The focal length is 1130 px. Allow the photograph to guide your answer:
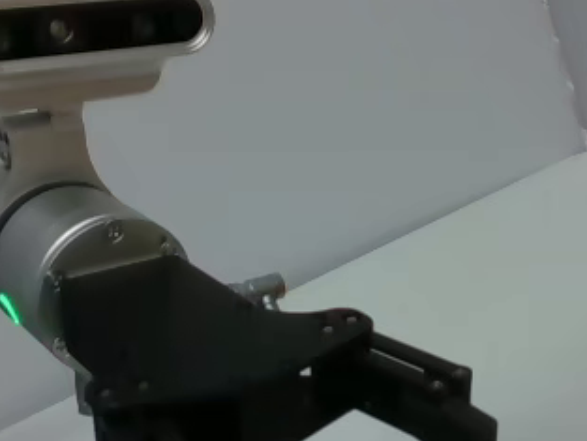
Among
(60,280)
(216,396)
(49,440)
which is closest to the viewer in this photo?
(216,396)

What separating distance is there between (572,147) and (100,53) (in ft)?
2.057

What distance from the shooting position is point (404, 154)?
0.882 metres

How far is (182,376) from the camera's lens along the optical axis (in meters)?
0.312

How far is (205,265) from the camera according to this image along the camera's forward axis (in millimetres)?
860

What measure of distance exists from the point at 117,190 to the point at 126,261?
1.524 feet

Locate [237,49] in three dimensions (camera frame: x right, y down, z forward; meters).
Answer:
(-0.040, -0.123, 0.831)

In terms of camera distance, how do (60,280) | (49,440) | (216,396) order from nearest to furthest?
1. (216,396)
2. (60,280)
3. (49,440)

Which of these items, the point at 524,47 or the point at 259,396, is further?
the point at 524,47

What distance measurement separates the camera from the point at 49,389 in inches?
33.32

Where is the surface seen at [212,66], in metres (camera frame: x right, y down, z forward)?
(-0.057, -0.110, 0.829)

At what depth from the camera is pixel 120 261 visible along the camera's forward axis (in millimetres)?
377

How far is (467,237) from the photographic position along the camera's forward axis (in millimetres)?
828

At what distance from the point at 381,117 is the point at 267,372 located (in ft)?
1.894

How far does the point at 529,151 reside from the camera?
2.976 ft

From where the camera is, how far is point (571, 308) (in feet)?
2.090

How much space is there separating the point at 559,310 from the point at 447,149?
272mm

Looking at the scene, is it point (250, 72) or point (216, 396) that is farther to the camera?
point (250, 72)

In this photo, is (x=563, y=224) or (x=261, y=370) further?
(x=563, y=224)

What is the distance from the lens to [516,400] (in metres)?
0.559

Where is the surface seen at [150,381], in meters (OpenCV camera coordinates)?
(-0.039, 0.044, 0.311)

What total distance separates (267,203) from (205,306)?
0.517 meters

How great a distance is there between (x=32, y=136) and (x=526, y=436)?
0.868 feet
